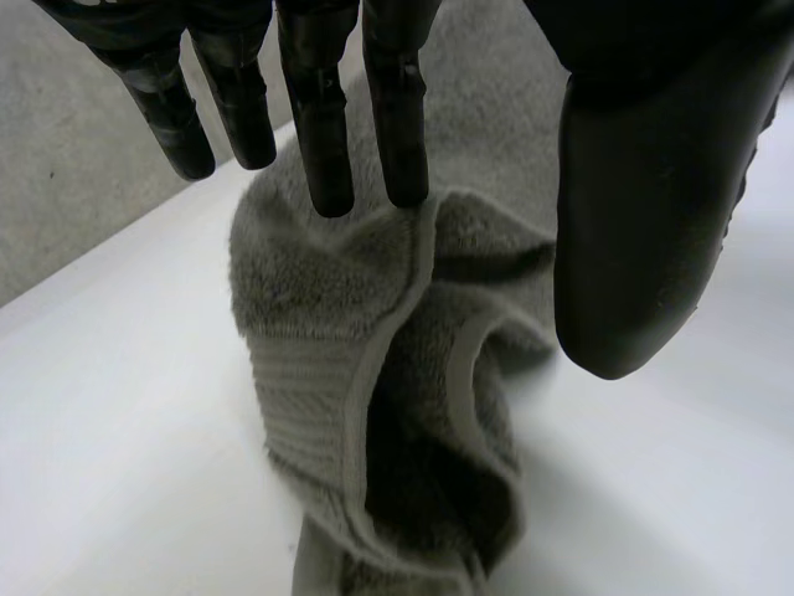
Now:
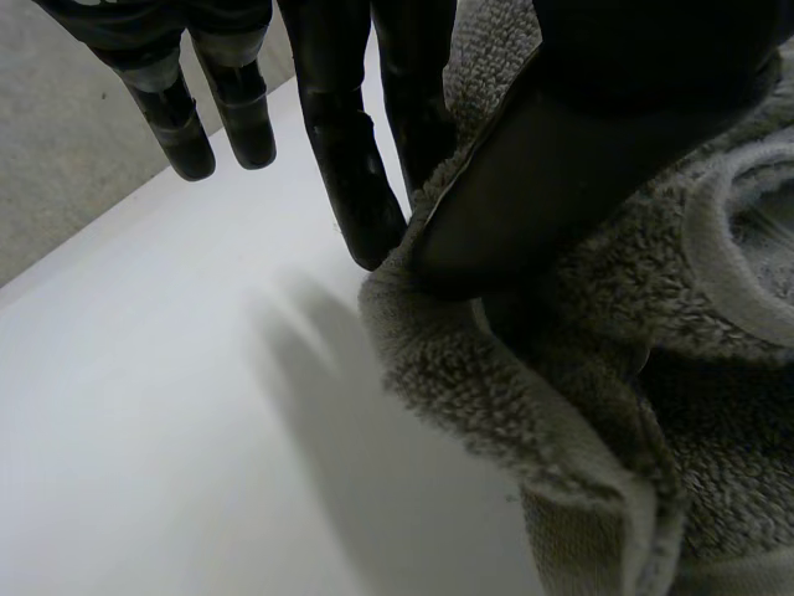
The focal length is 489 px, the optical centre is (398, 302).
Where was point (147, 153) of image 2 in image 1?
[91, 225]
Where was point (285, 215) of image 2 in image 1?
[205, 300]
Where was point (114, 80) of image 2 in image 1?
[63, 161]
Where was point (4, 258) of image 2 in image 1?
out of view
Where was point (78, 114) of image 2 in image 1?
[26, 191]
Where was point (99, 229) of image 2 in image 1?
[39, 297]
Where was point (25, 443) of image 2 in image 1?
out of view
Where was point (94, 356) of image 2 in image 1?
[21, 427]
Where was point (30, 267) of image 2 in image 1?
out of view
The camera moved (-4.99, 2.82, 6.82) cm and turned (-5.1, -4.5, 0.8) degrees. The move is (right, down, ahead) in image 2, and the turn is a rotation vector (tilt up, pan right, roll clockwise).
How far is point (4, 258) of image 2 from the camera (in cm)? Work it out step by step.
Match in image 1: out of view, so can't triangulate
Estimated depth ≈ 56.0 cm
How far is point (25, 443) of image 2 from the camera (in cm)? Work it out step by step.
Match in image 1: out of view, so can't triangulate
Estimated depth ≈ 29.4 cm
